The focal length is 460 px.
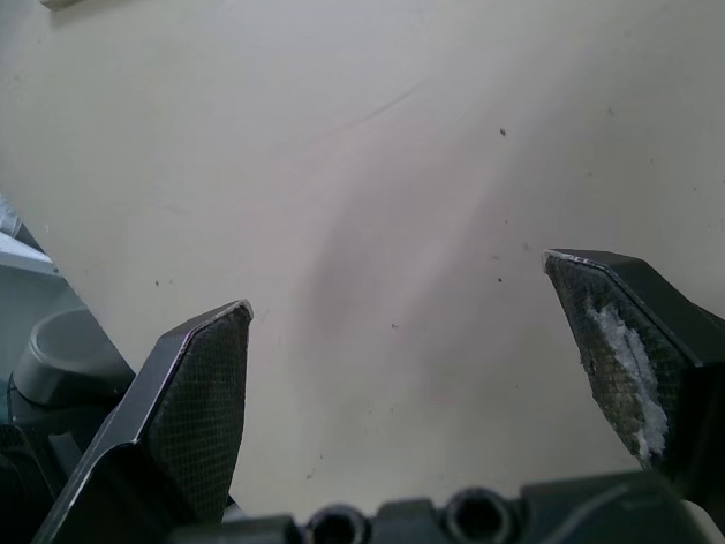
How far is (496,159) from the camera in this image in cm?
12.5

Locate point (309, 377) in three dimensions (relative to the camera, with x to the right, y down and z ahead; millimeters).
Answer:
(-15, 30, 130)

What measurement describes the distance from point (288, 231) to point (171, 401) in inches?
3.41

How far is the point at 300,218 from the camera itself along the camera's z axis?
0.145 metres

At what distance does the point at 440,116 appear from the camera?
13.4cm

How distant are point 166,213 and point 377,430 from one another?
111 mm

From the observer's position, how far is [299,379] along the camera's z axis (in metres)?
0.131

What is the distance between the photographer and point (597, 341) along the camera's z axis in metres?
0.080

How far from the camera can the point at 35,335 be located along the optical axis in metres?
0.355

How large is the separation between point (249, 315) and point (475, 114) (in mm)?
84

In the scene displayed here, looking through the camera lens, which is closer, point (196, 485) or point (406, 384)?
point (196, 485)

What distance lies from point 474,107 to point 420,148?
0.019 meters

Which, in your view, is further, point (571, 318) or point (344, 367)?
point (344, 367)

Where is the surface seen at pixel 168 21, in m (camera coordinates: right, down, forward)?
(-0.082, -0.106, 0.190)

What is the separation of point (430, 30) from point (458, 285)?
3.19 inches

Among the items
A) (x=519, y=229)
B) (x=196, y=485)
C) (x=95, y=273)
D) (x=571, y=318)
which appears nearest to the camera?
(x=196, y=485)

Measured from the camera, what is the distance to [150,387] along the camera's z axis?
67mm

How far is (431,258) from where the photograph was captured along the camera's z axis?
12.7 centimetres

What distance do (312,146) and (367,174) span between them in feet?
0.075

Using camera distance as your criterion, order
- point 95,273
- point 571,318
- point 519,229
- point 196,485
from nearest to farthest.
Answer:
point 196,485, point 571,318, point 519,229, point 95,273

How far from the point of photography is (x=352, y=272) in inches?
5.31

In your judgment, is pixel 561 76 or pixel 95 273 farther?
pixel 95 273

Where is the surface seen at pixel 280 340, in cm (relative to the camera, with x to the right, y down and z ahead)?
(-2.5, 2.1, 13.6)
